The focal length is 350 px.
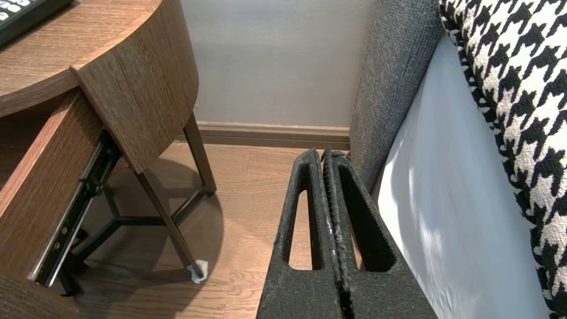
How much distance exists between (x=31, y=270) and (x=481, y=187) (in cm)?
38.3

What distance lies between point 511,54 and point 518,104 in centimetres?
3.2

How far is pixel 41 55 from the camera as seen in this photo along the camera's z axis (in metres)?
0.309

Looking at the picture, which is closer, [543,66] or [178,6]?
[543,66]

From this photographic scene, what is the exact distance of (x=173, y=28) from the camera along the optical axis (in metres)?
0.386

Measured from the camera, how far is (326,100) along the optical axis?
2.625 ft

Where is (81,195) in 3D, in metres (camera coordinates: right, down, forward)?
(-0.205, 0.037, 0.347)

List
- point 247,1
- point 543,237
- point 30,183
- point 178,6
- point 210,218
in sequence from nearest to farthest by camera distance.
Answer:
point 543,237 < point 30,183 < point 178,6 < point 247,1 < point 210,218

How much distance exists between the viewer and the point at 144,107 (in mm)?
372

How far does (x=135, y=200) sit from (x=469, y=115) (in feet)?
2.714

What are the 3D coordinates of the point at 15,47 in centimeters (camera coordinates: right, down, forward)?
(-24.9, -10.4, 31.8)

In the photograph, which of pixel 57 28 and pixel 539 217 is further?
pixel 57 28

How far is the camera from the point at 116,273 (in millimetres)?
815

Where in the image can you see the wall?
(269,51)

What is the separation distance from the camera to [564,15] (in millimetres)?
185

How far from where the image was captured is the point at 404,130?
43.4 cm

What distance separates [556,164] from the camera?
7.22 inches

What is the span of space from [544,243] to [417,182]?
206mm
